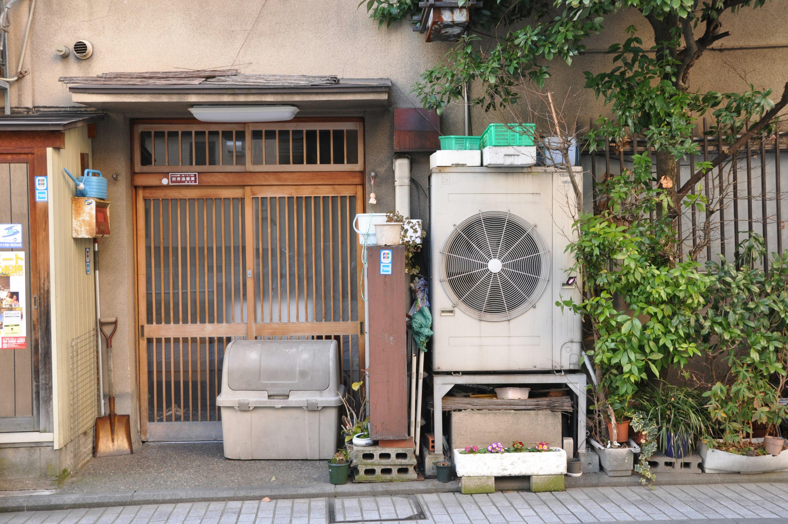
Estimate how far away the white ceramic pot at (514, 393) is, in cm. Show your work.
Edges: (494, 390), (530, 390)
Physical size ≈ 34.5 cm
Apparent size = 530 − 494 = 36 px
Focal length ≈ 590 px
Depth = focal length × physical size ÷ apparent size = 590 × 34.5 ÷ 36 = 565.4 cm
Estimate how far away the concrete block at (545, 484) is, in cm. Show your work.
Edges: (529, 484), (564, 482)
Physical size ≈ 31.3 cm
Apparent size = √((564 − 529)² + (484 − 482)²) = 35 px
Depth = focal length × physical size ÷ apparent size = 590 × 31.3 ÷ 35 = 527.6 cm
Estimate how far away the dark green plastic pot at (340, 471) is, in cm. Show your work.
Edges: (338, 463), (338, 484)
Physical size ≈ 19.4 cm
Apparent size = 484 − 463 = 21 px
Depth = focal length × physical size ÷ apparent size = 590 × 19.4 ÷ 21 = 545.0 cm
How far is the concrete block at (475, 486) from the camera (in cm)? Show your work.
Edges: (460, 485), (494, 484)
Physical size ≈ 30.7 cm
Apparent size = √((494 − 460)² + (485 − 484)²) = 34 px
Depth = focal length × physical size ÷ apparent size = 590 × 30.7 ÷ 34 = 532.7 cm
